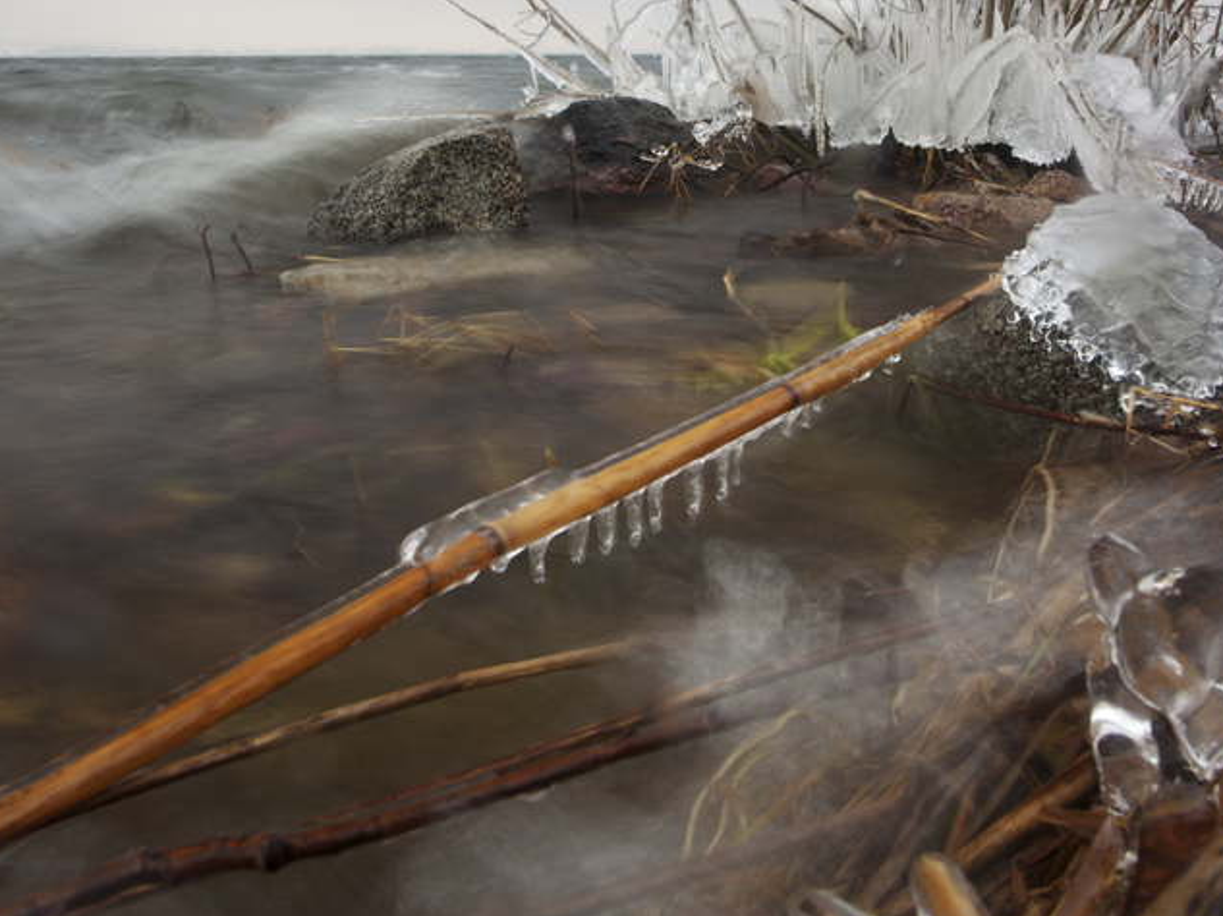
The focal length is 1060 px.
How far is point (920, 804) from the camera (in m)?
0.421
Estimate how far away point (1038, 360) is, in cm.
80.1
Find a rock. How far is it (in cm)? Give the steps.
Location: (1007, 379)
Edge pixels: (905, 360), (1117, 420)
Apparent span = √((1117 - 905)² + (420 - 360)²) = 220 px
Real span ≈ 16.8 cm
Distance = focal length × real span / apparent span = 1060 × 16.8 / 220 = 80.9 cm
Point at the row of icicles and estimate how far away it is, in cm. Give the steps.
Location: (607, 515)
Edge pixels: (398, 561), (897, 360)
Apparent span = √((897 - 398)² + (561 - 360)²) = 538 px
Real span ≈ 29.6 cm
Distance = focal length × real span / apparent span = 1060 × 29.6 / 538 = 58.3 cm
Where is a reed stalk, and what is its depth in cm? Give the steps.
Location: (358, 714)
Edge pixels: (74, 812), (642, 638)
Apparent span = √((642 - 74)² + (812 - 638)²) = 594 px
Real span ≈ 26.0 cm
Distance = focal length × real span / apparent span = 1060 × 26.0 / 594 = 46.4 cm
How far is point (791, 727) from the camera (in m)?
0.464
